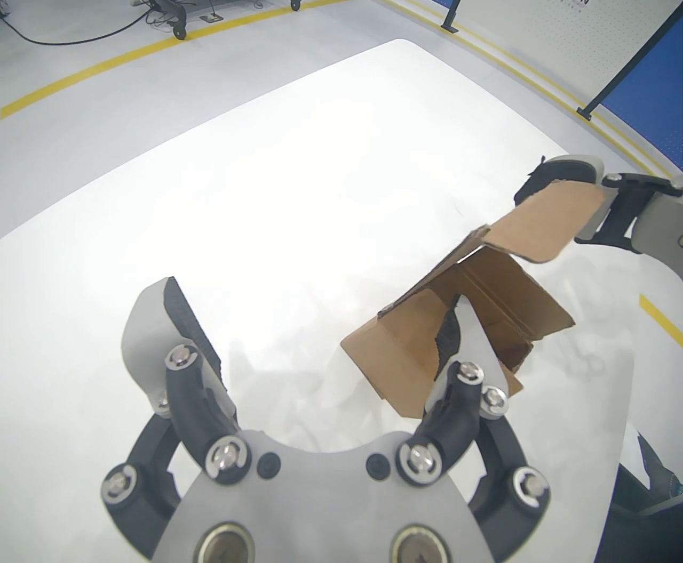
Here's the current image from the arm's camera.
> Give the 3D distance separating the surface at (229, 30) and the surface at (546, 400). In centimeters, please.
223.6 centimetres
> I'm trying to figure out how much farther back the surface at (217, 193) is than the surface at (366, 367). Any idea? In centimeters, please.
5.2 centimetres
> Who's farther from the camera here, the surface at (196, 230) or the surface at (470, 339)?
the surface at (196, 230)
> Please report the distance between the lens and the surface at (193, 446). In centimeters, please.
6.1 centimetres
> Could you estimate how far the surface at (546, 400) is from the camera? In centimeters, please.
24.5 centimetres
